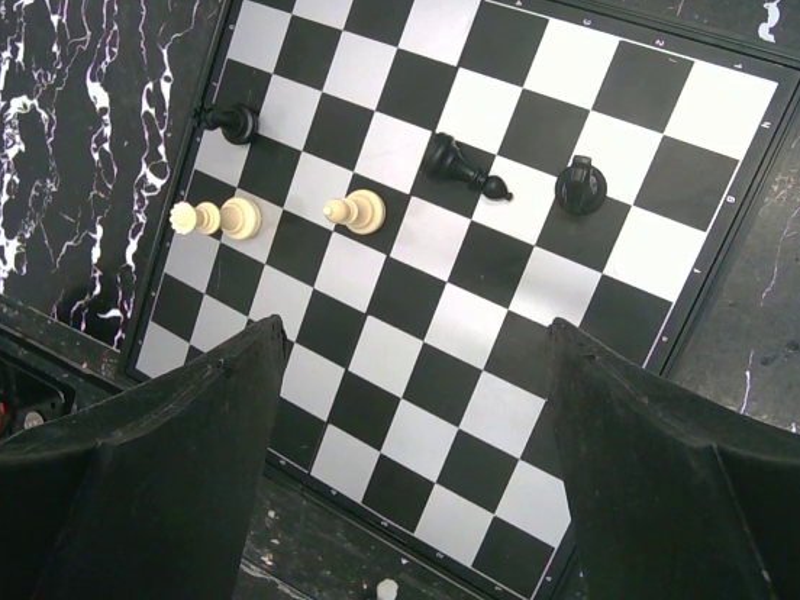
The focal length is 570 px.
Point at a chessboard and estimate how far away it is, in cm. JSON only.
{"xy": [363, 50], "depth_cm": 31.3}
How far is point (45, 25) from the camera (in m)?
0.420
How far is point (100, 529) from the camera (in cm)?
6.4
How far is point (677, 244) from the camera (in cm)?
26.6
